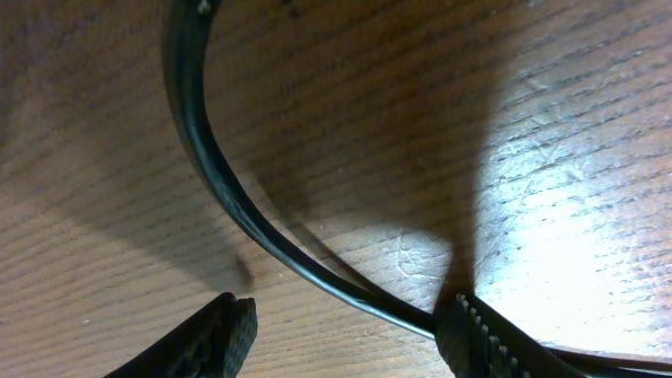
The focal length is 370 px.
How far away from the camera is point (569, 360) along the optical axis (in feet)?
0.321

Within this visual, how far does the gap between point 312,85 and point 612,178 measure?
60 millimetres

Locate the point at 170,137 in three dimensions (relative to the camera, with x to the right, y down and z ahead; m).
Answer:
(-0.032, -0.010, 0.073)

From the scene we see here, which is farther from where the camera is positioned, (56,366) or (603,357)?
(56,366)

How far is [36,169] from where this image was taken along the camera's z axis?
82 mm

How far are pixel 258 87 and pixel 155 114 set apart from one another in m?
0.022

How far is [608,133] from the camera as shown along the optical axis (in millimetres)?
63

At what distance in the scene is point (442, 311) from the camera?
0.317ft

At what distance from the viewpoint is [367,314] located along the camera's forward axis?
99 millimetres

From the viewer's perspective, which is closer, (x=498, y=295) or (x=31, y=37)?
(x=31, y=37)

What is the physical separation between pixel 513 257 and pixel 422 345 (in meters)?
0.041

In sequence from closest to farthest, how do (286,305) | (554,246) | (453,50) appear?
(453,50) → (554,246) → (286,305)

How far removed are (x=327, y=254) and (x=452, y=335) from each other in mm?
38

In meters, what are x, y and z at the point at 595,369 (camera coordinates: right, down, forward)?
(0.071, 0.050, 0.098)

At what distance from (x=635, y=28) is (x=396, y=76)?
0.036 m

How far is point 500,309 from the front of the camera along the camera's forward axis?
9.2cm

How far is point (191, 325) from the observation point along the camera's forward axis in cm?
7.4

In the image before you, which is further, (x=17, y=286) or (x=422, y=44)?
(x=17, y=286)

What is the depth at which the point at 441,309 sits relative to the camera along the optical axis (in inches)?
3.73

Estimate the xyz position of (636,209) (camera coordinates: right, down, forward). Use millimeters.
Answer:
(61, 4, 71)

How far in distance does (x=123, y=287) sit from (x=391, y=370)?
0.083 metres

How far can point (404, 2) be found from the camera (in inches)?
2.17

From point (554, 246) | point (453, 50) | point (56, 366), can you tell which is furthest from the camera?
point (56, 366)
